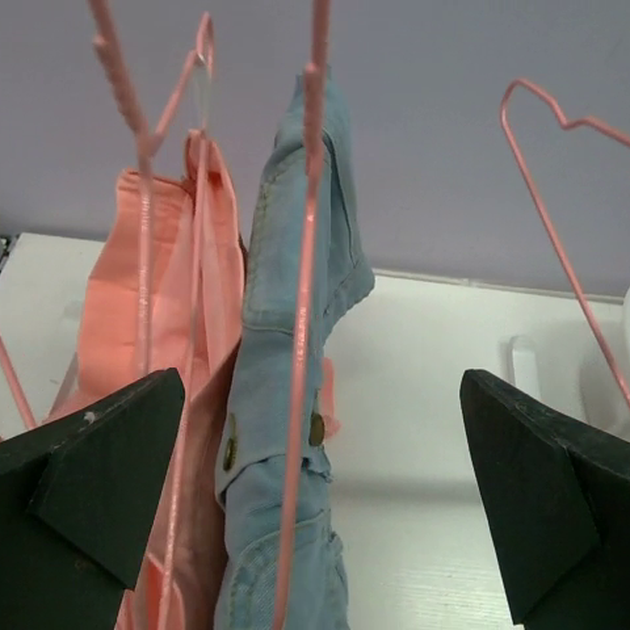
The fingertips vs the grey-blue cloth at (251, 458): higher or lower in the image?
Higher.

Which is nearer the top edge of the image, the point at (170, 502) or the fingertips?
The fingertips.

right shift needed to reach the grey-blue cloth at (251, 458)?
Nope.

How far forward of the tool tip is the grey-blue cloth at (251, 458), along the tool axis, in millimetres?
17

